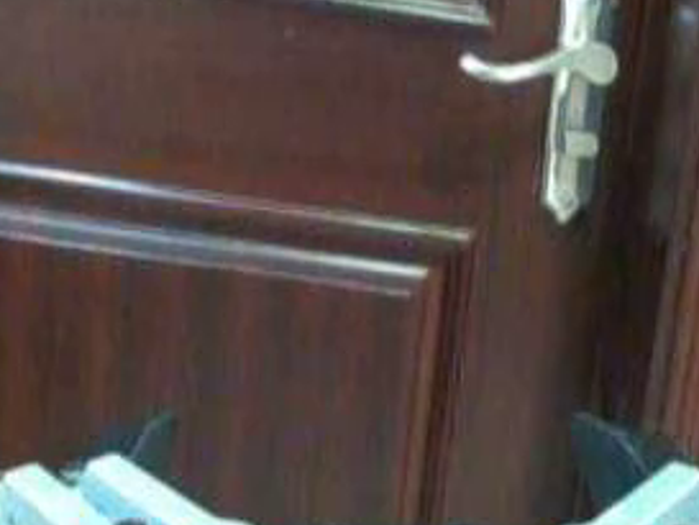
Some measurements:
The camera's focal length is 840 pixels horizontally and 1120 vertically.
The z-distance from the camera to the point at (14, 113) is 658 mm.
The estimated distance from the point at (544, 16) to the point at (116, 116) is 347 mm.
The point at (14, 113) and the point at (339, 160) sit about 262 mm from each other.
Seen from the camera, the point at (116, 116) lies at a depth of 660 mm.
